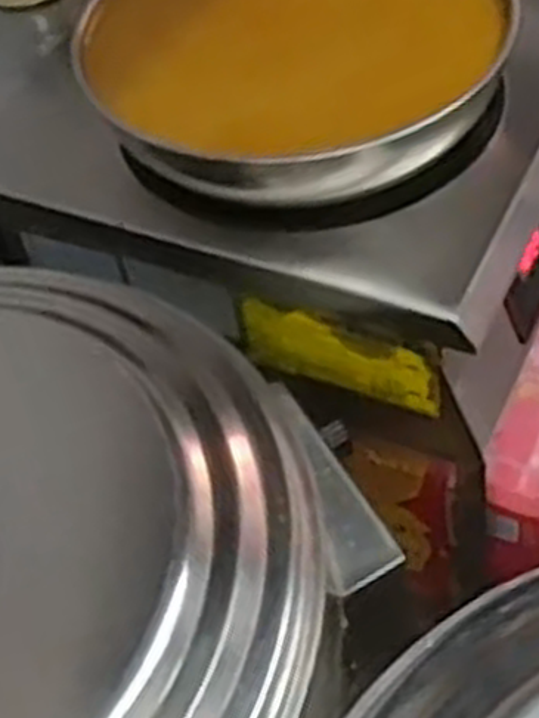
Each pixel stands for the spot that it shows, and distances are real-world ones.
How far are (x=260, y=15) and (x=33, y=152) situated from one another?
0.21m

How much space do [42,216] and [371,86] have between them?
10.04 inches

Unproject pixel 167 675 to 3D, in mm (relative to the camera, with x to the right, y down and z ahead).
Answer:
(-43, 140, 533)

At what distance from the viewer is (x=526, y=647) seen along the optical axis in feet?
1.72

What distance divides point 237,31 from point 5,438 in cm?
37.0

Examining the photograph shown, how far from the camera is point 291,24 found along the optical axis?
803mm

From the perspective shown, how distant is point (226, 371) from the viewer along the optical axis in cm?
65.6

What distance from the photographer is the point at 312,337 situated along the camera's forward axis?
2.567ft

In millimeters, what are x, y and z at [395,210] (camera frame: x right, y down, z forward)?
(92, -109, 823)

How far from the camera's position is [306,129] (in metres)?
0.81

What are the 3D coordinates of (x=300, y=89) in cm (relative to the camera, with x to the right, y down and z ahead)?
(2.2, -19.5, 80.8)

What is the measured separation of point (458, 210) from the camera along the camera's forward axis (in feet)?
2.64

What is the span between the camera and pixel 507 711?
1.614ft

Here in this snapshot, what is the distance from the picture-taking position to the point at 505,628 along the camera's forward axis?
1.739 ft

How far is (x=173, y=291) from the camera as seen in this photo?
0.81 m

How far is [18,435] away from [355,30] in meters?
0.41
